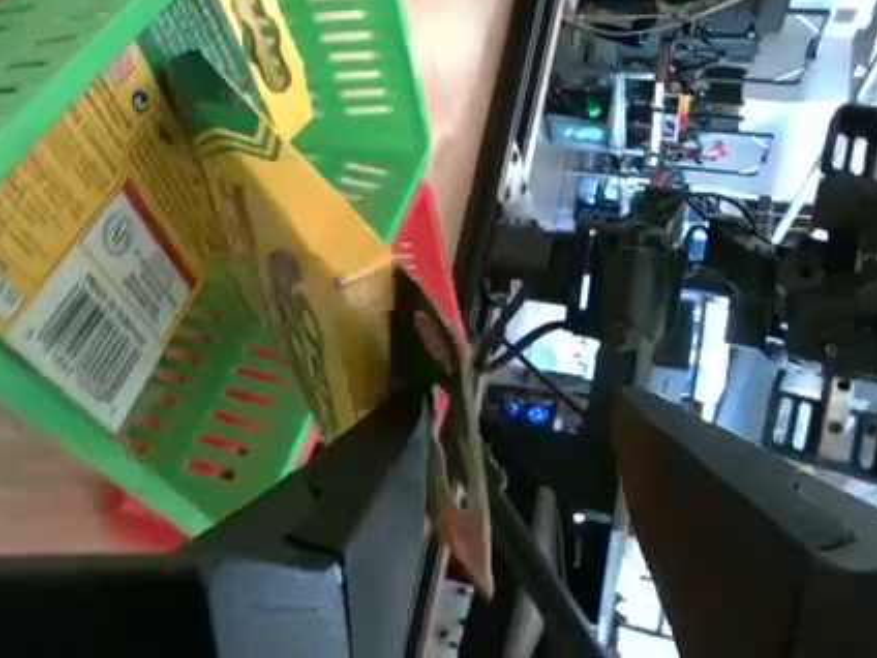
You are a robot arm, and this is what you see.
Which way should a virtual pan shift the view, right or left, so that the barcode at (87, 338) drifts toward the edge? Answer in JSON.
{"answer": "right"}
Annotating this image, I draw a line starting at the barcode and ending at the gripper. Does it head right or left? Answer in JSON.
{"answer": "right"}
